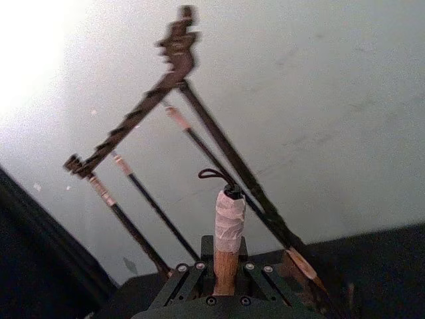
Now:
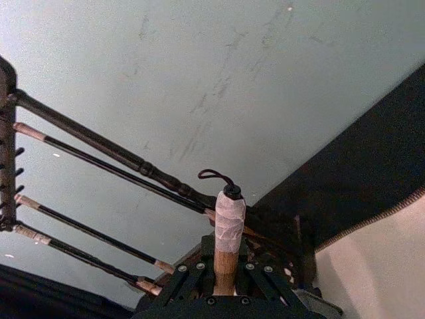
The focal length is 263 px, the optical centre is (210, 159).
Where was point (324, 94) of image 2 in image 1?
[418, 183]
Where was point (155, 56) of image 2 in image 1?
[280, 86]
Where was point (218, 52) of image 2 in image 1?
[340, 107]
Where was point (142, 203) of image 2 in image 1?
[186, 198]
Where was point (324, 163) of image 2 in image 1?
[388, 243]
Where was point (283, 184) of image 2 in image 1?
[333, 242]
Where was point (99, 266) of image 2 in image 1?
[144, 243]
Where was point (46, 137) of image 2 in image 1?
[188, 129]
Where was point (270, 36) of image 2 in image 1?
[397, 115]
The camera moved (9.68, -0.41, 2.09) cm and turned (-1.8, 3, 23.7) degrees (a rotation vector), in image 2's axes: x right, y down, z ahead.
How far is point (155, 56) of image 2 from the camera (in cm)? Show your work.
Match in image 1: (280, 86)
Lens distortion: small
Without the rotation = (280, 86) rotated by (1.8, -3, -23.7) degrees = (230, 59)
Parallax in x = 230 - 155 = 75 px
Pixels from centre = 230 - 210 = 20 px
Depth = (focal length * move right - pixels from centre * move ahead) / parallax = (263 * 9.68 - 20 * 2.09) / 75 = (2545.84 - 41.8) / 75 = 2504.04 / 75 = 33.4 cm
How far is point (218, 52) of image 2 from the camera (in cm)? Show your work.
Match in image 1: (340, 107)
Lens distortion: small
Without the rotation = (340, 107) rotated by (1.8, -3, -23.7) degrees = (292, 55)
Parallax in x = 292 - 218 = 74 px
Pixels from centre = 292 - 210 = 82 px
Depth = (focal length * move right - pixels from centre * move ahead) / parallax = (263 * 9.68 - 82 * 2.09) / 74 = (2545.84 - 171.38) / 74 = 2374.46 / 74 = 32.1 cm
